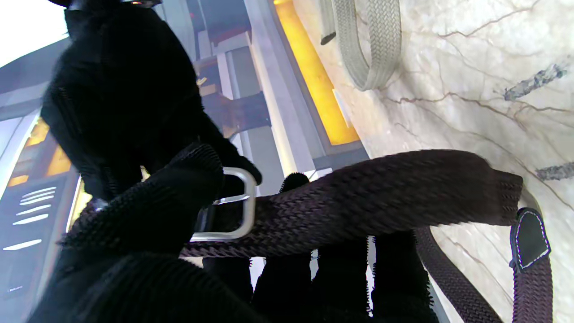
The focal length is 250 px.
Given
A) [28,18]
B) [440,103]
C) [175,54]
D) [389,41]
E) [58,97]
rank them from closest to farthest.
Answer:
[58,97]
[175,54]
[440,103]
[389,41]
[28,18]

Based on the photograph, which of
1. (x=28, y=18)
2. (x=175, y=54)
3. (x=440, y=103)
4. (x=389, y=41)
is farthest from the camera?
(x=28, y=18)

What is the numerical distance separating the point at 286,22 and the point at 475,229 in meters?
0.738

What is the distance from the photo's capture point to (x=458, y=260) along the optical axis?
29.4cm

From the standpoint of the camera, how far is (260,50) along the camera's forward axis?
70.3cm

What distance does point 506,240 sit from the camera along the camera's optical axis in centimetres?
20.5

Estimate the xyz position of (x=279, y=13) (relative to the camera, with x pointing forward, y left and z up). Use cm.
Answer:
(77.4, 0.5, 49.6)

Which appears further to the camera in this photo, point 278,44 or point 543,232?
point 278,44

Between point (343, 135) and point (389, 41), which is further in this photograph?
point (343, 135)

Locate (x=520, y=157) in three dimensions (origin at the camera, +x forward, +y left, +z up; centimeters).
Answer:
(16.8, -16.6, 0.9)

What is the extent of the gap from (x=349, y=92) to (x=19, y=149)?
85.3cm

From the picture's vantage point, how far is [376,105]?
0.385 metres

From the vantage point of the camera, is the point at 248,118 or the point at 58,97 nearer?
the point at 58,97

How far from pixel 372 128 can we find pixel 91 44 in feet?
1.344

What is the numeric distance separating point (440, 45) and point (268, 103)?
43.3cm

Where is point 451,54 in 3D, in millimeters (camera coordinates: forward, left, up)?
(199, -140, 95)

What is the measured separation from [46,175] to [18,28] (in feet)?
2.149

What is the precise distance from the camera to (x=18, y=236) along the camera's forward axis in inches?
19.81

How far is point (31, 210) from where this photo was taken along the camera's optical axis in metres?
0.533

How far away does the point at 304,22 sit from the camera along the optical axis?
2.273 ft

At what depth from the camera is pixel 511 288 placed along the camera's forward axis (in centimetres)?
21.8

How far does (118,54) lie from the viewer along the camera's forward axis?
133mm

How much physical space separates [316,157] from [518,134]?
14.52 inches
